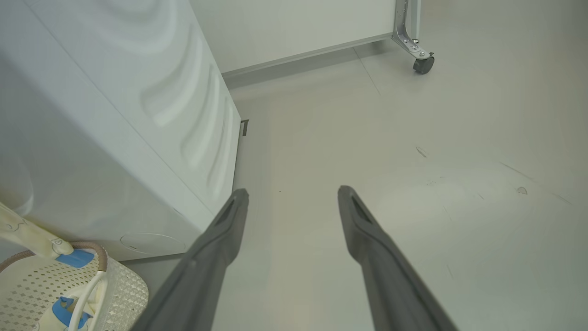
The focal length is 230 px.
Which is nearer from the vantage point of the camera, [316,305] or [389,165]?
[316,305]

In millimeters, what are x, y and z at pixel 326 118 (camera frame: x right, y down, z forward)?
(96, -133, 659)

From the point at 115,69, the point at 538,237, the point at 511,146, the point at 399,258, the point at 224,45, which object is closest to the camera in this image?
the point at 399,258

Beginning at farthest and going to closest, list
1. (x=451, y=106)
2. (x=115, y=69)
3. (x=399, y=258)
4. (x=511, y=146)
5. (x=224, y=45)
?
1. (x=224, y=45)
2. (x=451, y=106)
3. (x=511, y=146)
4. (x=115, y=69)
5. (x=399, y=258)

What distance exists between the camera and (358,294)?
36.5cm

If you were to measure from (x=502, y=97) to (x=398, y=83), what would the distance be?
267 mm

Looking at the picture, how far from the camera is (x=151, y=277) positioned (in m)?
0.45

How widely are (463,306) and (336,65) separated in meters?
0.77

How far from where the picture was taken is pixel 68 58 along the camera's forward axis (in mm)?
202

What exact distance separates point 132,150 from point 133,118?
41mm

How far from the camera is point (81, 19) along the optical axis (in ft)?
0.72

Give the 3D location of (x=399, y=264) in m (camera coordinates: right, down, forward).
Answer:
(0.032, 0.031, 0.067)

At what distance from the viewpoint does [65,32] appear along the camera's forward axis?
0.659 feet

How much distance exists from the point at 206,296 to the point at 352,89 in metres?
0.74

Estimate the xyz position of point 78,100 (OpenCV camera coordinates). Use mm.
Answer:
(-208, -61, 208)

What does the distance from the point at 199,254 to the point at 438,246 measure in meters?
0.44

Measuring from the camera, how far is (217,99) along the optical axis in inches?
21.57

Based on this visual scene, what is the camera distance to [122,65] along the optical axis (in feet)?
0.88

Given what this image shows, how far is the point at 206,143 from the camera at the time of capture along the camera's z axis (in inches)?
17.80

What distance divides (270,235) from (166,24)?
43.3 centimetres

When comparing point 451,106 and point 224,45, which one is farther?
point 224,45

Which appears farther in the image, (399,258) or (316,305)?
(316,305)

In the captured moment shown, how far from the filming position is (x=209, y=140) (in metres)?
0.47
